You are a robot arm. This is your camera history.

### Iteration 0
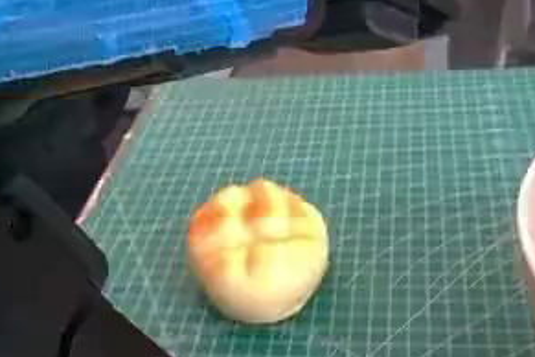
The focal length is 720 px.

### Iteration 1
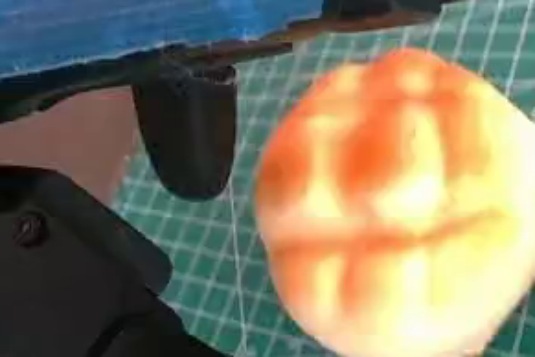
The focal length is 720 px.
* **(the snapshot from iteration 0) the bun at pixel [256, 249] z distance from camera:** 0.352 m.
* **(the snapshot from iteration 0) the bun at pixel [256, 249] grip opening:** 0.073 m.
